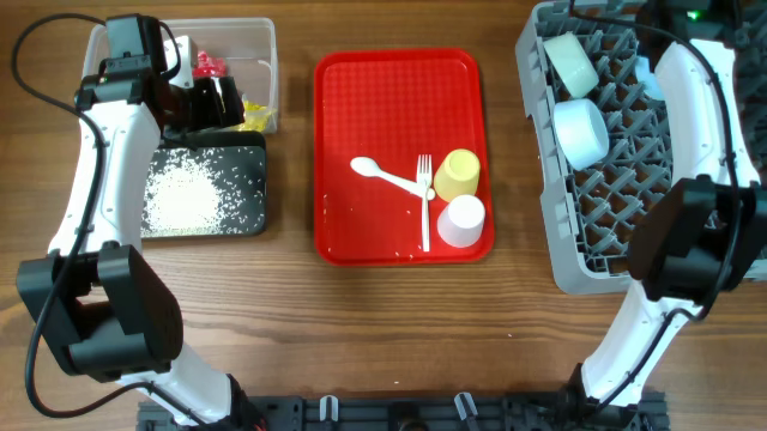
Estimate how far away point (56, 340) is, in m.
0.452
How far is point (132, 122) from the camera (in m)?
0.531
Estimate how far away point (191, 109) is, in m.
0.703
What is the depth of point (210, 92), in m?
0.734
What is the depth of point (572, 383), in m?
0.733
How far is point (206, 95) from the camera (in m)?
0.735
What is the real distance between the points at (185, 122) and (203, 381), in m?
0.321
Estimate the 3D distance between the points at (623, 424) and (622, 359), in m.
0.123
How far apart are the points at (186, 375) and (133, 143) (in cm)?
24.4
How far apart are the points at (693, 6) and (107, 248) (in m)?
0.657
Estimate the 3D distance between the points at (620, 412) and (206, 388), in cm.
49.8
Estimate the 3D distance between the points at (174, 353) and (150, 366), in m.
0.025
